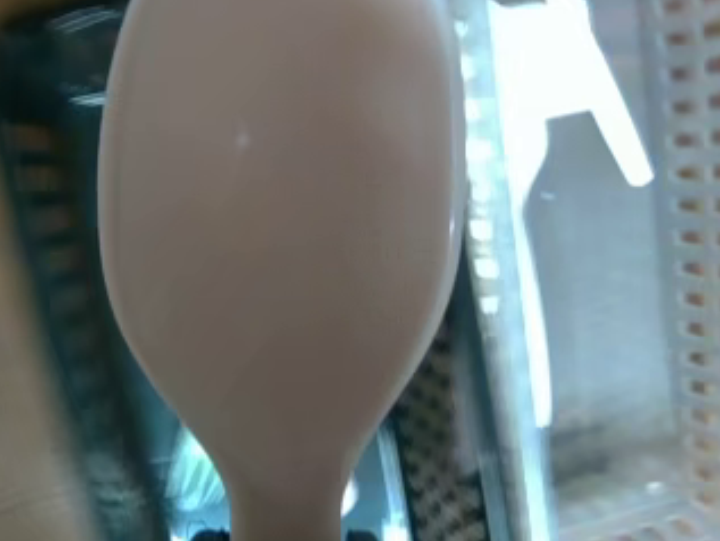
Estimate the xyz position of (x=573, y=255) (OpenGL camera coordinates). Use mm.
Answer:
(90, 6, -331)

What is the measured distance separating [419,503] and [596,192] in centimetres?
15.2

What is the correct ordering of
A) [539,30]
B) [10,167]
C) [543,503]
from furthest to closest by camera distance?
[539,30] → [543,503] → [10,167]

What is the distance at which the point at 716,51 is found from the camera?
0.967ft

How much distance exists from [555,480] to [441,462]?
0.095 meters

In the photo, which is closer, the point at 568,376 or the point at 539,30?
the point at 539,30

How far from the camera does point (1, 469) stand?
275 millimetres

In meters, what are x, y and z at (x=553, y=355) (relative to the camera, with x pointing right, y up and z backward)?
(0.083, -0.038, -0.335)

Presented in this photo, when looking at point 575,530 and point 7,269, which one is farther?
point 575,530

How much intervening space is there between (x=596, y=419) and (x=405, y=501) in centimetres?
9.6

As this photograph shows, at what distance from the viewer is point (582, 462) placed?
1.135ft

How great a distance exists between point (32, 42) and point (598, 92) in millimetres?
228

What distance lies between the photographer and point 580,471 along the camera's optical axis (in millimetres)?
346

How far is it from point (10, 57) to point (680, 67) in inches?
9.98

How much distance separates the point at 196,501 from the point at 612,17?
0.259 meters

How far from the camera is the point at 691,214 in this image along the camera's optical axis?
323 millimetres

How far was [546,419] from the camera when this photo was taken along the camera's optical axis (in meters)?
0.338

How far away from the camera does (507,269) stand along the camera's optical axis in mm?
230

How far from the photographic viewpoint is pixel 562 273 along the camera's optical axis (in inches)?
13.03

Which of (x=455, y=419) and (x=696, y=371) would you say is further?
(x=696, y=371)

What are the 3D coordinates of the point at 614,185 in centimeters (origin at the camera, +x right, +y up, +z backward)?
(10.7, 3.6, -33.2)

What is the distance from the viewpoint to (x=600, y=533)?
1.131ft

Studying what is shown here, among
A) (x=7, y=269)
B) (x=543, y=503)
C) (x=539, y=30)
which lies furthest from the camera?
(x=539, y=30)
